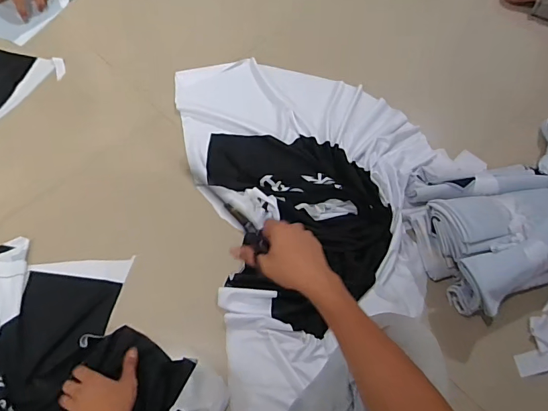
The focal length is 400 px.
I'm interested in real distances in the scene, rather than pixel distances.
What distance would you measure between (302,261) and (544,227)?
52.0cm

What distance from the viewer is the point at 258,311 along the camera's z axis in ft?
2.405

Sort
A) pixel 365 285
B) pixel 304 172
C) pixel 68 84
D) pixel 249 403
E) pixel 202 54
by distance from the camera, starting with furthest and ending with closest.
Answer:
pixel 202 54 > pixel 68 84 > pixel 304 172 > pixel 365 285 > pixel 249 403

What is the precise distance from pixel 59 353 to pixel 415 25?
1.378 meters

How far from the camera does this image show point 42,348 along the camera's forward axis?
2.336 feet

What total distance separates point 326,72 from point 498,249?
1258mm

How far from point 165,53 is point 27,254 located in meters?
0.604

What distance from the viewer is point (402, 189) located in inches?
32.50

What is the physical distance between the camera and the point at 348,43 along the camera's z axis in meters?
1.646

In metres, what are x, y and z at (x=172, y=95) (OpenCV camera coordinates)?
(-0.244, -0.264, 0.984)

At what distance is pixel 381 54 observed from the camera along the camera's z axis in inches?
60.45

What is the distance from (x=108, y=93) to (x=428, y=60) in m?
1.026

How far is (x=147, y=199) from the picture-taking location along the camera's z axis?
2.718ft

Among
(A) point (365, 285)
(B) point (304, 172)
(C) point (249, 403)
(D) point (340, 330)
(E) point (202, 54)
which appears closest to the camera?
(D) point (340, 330)

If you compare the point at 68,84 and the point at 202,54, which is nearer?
the point at 68,84

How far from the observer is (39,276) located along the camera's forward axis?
0.774 metres

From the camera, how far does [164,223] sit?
805 mm

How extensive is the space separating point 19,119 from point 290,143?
0.617m

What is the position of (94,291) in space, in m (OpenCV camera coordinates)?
(-0.333, 0.160, 0.766)

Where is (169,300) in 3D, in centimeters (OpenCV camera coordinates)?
(-19.3, 17.5, 75.5)

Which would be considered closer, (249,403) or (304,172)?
(249,403)

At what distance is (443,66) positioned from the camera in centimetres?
132.0
